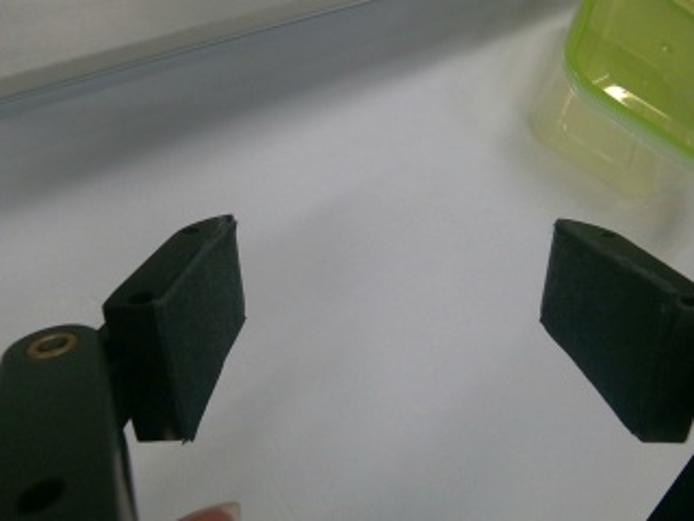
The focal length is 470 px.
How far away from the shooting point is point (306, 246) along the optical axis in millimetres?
199

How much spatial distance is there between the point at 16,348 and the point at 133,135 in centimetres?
14.8

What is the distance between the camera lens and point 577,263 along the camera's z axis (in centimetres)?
9.3

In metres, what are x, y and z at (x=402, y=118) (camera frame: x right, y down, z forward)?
(0.029, -0.074, 0.243)

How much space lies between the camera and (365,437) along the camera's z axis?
6.84 inches

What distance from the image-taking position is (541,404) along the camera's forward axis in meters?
0.198

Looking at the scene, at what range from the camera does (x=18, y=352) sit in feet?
0.233

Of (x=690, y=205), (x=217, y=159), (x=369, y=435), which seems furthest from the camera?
(x=690, y=205)

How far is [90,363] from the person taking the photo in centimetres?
6.9

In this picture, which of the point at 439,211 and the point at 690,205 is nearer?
the point at 439,211

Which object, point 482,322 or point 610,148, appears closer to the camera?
point 482,322

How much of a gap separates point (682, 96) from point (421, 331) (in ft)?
0.614

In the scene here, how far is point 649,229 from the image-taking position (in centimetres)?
25.7

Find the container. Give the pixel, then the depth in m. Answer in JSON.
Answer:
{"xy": [662, 92], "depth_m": 0.233}

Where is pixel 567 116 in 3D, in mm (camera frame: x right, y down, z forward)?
(132, -86, 277)

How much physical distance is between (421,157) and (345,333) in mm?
101

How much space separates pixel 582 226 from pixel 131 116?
0.185 meters

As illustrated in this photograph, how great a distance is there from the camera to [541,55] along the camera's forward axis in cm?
29.6
